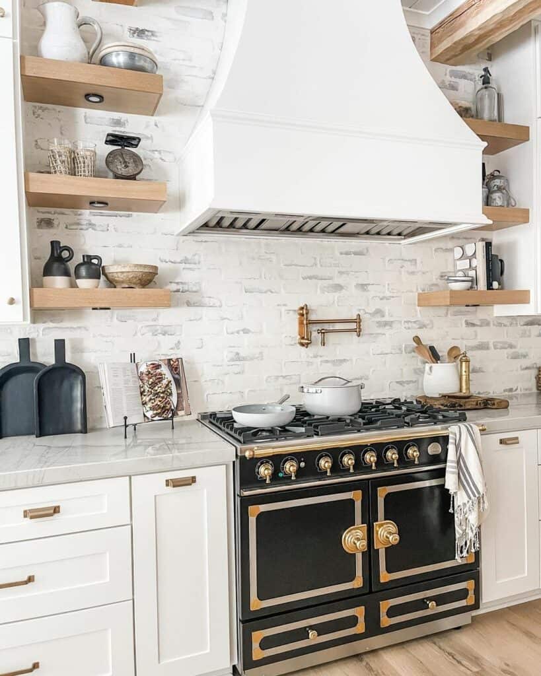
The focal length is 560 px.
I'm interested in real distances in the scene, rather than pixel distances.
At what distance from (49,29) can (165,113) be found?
0.55 metres

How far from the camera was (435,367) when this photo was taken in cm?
284

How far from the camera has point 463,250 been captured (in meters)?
3.04

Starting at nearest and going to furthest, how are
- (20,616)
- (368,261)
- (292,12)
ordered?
(20,616), (292,12), (368,261)

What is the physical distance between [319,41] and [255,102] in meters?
0.39

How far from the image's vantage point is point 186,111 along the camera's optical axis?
8.37 feet

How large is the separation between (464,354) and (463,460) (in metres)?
0.82

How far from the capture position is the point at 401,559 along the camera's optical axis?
225 cm

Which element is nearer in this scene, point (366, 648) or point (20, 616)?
point (20, 616)

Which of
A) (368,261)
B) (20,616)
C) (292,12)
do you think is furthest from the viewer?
(368,261)

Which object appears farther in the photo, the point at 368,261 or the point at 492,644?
the point at 368,261

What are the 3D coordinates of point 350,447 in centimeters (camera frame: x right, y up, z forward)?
(31, -43, 215)

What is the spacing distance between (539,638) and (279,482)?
1.37 metres

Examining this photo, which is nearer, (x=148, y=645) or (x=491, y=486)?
(x=148, y=645)

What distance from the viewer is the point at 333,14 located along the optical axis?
220cm

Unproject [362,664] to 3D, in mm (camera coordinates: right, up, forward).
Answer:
(367, -1295, 2201)

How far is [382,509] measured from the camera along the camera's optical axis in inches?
87.0

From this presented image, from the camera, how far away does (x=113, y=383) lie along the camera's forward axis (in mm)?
2236

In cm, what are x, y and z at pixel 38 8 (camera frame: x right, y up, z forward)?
(-95, 135, 227)

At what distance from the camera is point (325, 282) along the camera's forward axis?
9.22 feet

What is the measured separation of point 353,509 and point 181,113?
189 cm

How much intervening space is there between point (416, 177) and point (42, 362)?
176 centimetres

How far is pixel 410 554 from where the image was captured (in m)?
2.27
